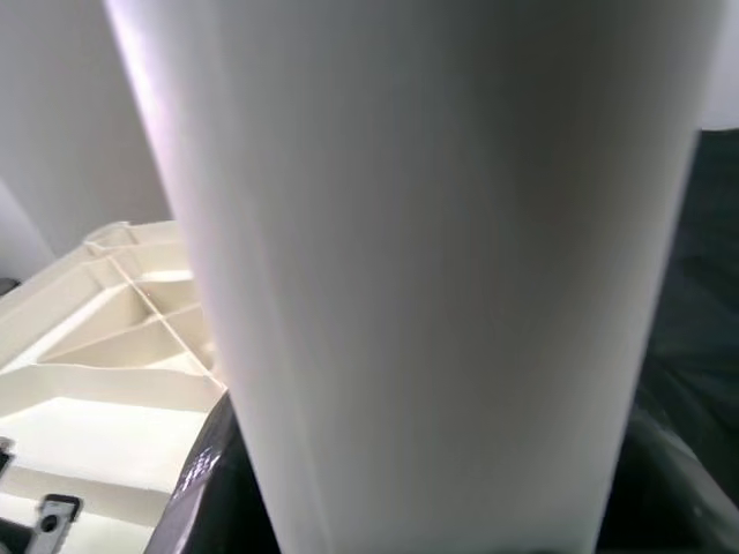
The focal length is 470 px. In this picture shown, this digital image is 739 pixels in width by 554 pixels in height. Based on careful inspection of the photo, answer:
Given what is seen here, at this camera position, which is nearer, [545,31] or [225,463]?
[545,31]

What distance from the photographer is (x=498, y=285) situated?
0.043 meters

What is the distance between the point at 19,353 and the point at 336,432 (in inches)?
17.30

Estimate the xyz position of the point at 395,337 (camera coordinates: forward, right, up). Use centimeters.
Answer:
(4.5, 0.2, -0.6)

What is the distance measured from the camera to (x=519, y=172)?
0.039 m

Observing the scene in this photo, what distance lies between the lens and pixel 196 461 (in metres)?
0.062

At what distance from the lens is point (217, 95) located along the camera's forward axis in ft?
0.129

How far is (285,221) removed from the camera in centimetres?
4.2

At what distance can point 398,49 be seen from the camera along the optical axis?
3.5 cm

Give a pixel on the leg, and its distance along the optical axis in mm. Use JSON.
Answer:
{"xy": [427, 278], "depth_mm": 42}

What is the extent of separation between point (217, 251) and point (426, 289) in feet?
0.071

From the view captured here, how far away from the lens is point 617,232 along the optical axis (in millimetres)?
44

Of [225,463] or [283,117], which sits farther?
[225,463]

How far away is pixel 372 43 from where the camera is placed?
0.116 ft

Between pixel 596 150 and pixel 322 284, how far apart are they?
0.027 metres

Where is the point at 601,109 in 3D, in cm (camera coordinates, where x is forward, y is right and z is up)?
(3.8, 1.9, 1.3)
